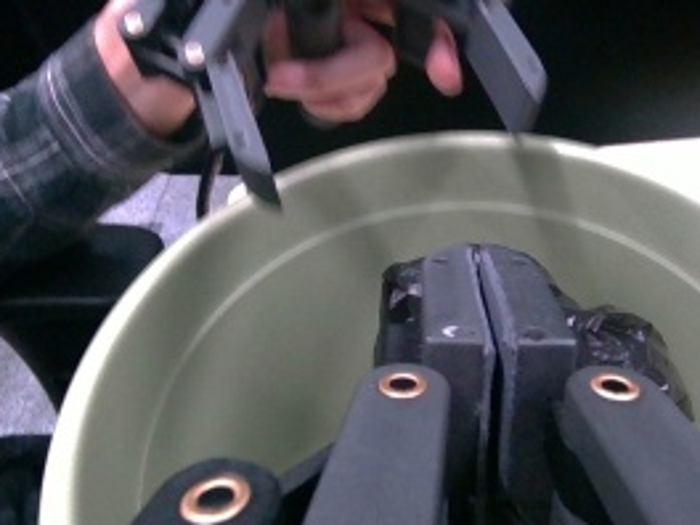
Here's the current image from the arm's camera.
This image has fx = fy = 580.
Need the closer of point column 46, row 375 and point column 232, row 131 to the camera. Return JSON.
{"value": "point column 232, row 131"}

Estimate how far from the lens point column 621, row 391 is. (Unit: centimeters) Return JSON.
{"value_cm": 6.8}

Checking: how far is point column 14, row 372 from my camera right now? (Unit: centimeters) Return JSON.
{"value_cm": 134.4}

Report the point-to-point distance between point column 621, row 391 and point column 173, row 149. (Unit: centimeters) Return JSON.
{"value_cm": 31.7}

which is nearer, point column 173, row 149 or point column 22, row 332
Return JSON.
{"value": "point column 173, row 149"}

